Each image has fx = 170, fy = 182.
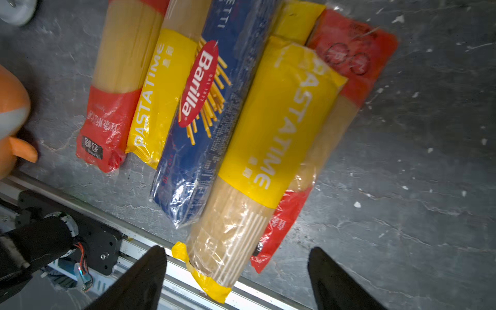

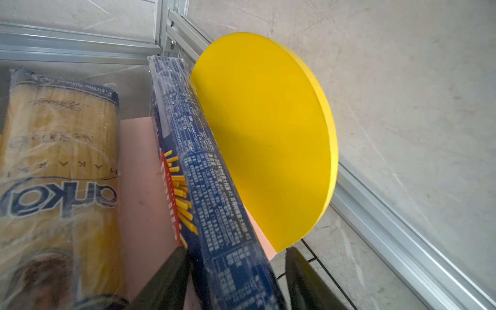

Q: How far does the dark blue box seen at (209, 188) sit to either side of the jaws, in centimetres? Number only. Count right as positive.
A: -1.5
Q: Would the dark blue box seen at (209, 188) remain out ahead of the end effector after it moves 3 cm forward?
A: no
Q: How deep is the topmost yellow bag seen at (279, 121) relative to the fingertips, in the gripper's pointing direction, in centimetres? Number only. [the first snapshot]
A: 10.4
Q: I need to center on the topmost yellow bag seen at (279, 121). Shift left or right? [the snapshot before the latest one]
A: right
